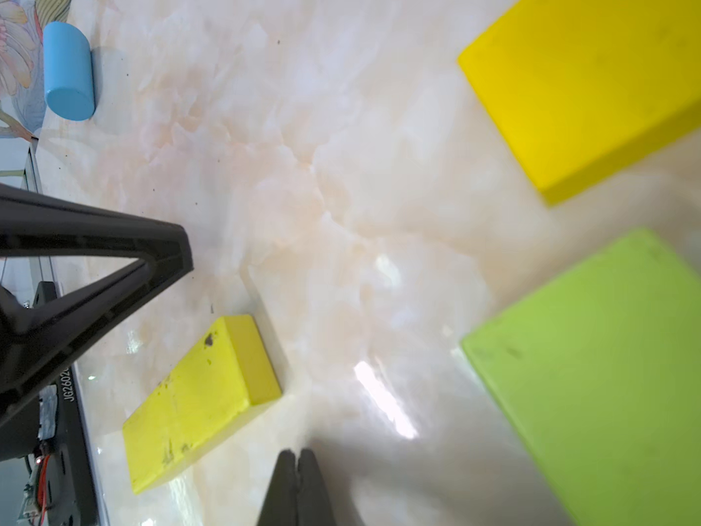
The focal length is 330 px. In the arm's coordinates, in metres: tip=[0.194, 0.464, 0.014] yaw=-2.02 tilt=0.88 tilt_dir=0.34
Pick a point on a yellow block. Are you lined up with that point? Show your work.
Yellow block: pixel (594, 79)
Spot straight below the gripper: (309, 473)
Offset right in the picture ≈ 0.068 m
Offset up in the picture ≈ 0.074 m
Picture right, in the arm's axes = (cos(yaw), sin(yaw)) = (cos(-2.02), sin(-2.02)) = (-0.434, -0.901)
Picture up, in the arm's axes = (-sin(yaw), cos(yaw)) = (0.901, -0.434)
Move = offset right * picture right + offset up * picture up = 0.068 * (-0.434, -0.901) + 0.074 * (0.901, -0.434) = (0.037, -0.093) m
Goal = tip + move = (0.194, 0.464) + (0.037, -0.093) = (0.231, 0.371) m
Length of the move = sqrt(0.037^2 + (-0.093)^2) = 0.100 m
Lined up (within 0.02 m)? 0.100 >= 0.02, so no
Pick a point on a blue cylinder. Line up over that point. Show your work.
Blue cylinder: pixel (66, 52)
Spot straight below the gripper: (309, 473)
Offset right in the picture ≈ -0.201 m
Offset up in the picture ≈ 0.216 m
Picture right, in the arm's axes = (cos(yaw), sin(yaw)) = (cos(-2.02), sin(-2.02)) = (-0.434, -0.901)
Picture up, in the arm's axes = (-sin(yaw), cos(yaw)) = (0.901, -0.434)
Move = offset right * picture right + offset up * picture up = -0.201 * (-0.434, -0.901) + 0.216 * (0.901, -0.434) = (0.282, 0.087) m
Goal = tip + move = (0.194, 0.464) + (0.282, 0.087) = (0.476, 0.551) m
Length of the move = sqrt(0.282^2 + 0.087^2) = 0.295 m
Lined up to begin with (within 0.02 m)? 0.295 >= 0.02, so no
